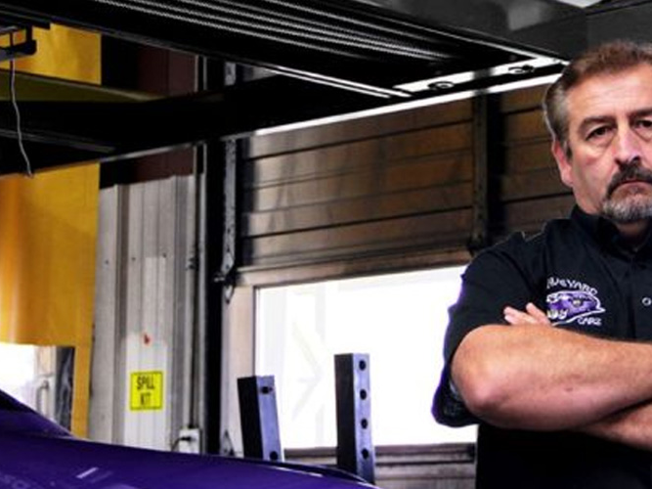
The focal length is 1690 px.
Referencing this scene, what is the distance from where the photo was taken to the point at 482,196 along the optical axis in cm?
799

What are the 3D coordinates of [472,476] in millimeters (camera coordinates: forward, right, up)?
(7825, 679, -1077)

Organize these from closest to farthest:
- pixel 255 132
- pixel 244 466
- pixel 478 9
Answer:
pixel 244 466, pixel 478 9, pixel 255 132

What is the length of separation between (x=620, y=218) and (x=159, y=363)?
6.80 metres

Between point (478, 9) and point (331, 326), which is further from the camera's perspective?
point (331, 326)

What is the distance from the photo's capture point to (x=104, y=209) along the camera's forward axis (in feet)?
32.0

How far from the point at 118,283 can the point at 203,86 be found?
1.21 m

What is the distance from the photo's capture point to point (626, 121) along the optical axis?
274 centimetres

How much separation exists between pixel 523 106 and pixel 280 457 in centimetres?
323

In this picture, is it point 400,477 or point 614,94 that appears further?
point 400,477

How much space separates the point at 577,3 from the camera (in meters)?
4.28

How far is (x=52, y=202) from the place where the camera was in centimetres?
848

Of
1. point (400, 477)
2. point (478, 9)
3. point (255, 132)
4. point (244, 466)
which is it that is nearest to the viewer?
point (244, 466)

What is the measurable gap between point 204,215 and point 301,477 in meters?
6.92

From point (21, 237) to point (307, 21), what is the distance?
15.8 ft

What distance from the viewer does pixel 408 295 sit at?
847 cm

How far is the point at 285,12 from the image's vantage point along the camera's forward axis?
12.8ft

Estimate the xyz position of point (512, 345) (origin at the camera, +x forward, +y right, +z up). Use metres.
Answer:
(2.59, 0.29, -0.16)

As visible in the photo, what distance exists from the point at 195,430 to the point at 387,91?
4733mm

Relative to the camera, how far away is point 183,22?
4.01 m

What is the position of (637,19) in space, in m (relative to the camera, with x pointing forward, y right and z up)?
(4.20, 0.78, 0.56)

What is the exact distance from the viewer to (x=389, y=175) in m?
8.58

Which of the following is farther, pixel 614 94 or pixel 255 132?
pixel 255 132
